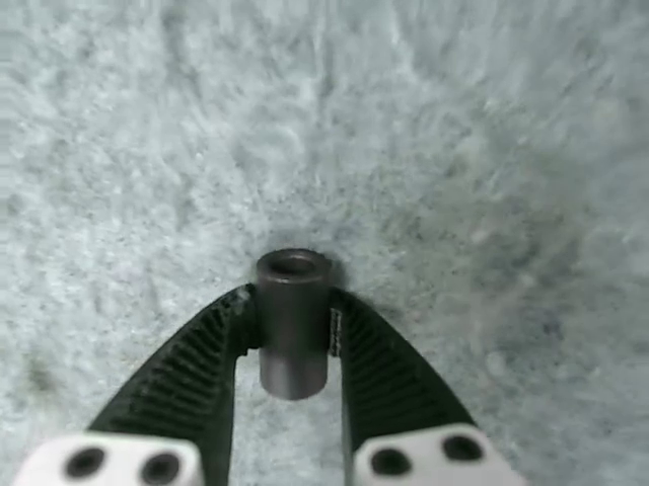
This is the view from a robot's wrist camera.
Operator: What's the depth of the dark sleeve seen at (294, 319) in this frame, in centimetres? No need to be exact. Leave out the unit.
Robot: 11
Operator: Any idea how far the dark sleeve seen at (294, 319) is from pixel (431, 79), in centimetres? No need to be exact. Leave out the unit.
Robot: 6
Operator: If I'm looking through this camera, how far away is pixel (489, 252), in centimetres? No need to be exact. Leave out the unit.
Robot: 11
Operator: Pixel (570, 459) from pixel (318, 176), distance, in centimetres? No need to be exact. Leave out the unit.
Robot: 12
